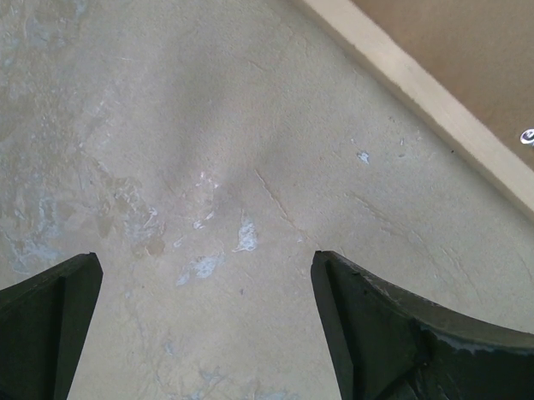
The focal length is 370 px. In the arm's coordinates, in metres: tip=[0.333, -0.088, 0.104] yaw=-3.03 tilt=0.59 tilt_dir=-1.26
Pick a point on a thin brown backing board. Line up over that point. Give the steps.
Thin brown backing board: pixel (512, 74)
Where the gripper would land: (231, 202)
Offset right in the picture: about 0.149 m
Offset up in the picture: about 0.077 m
Picture right, in the arm's axes = (cos(yaw), sin(yaw)) = (cos(-3.03), sin(-3.03)) = (-0.994, -0.111)
Picture up, in the arm's axes = (-sin(yaw), cos(yaw)) = (0.111, -0.994)
Move = offset right * picture right + offset up * picture up = 0.149 * (-0.994, -0.111) + 0.077 * (0.111, -0.994) = (-0.140, -0.093) m
Target = tip + move = (0.333, -0.088) + (-0.140, -0.093) = (0.193, -0.181) m
Length of the move = sqrt((-0.140)^2 + (-0.093)^2) = 0.168 m
Lined up before moving (within 0.02 m)? 0.168 >= 0.02, so no
